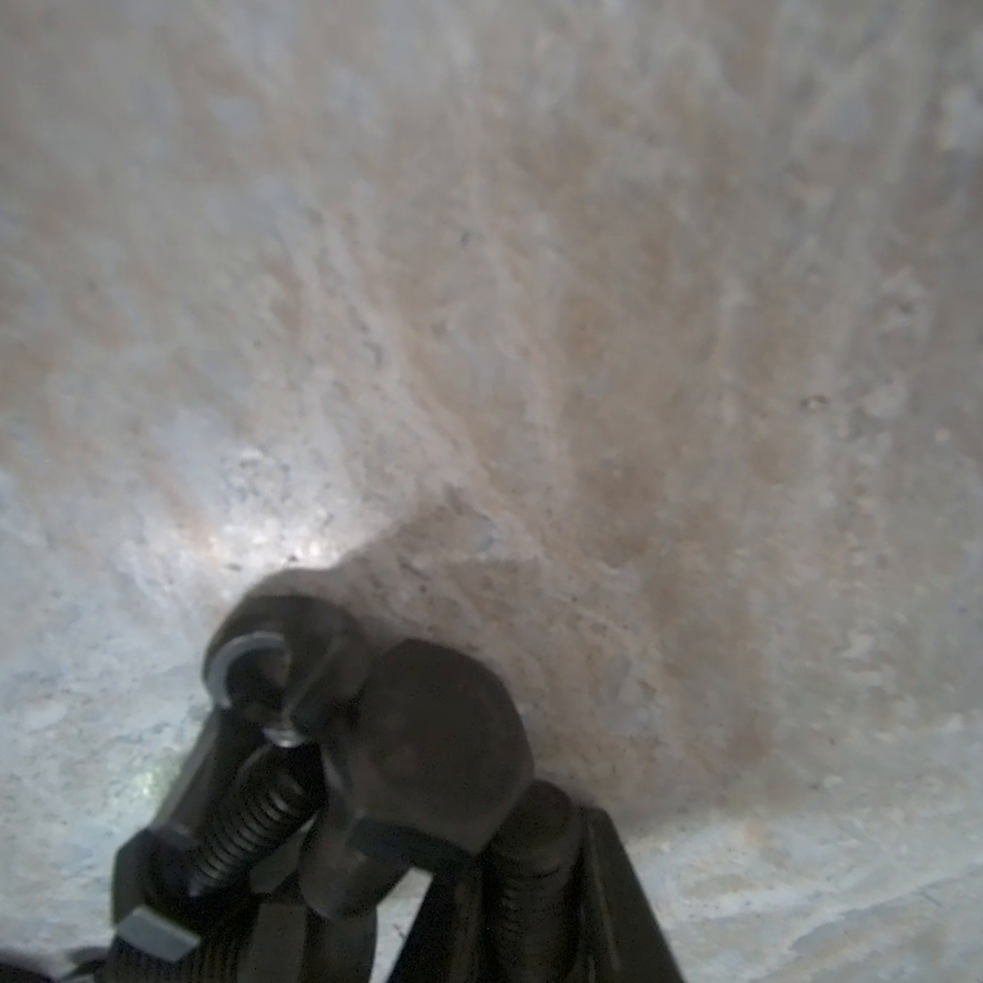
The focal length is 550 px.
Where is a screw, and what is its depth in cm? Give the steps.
Location: (534, 909)
Edge pixels: (488, 881), (574, 882)
Span in the image = sqrt((574 - 488)**2 + (882 - 881)**2) = 86 px
Real span ~ 1.2 cm
Depth = focal length * real span / span in the image = 550 * 1.2 / 86 = 7.7 cm
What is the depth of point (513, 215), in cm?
5.7
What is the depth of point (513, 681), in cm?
8.3
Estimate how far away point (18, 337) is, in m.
0.061
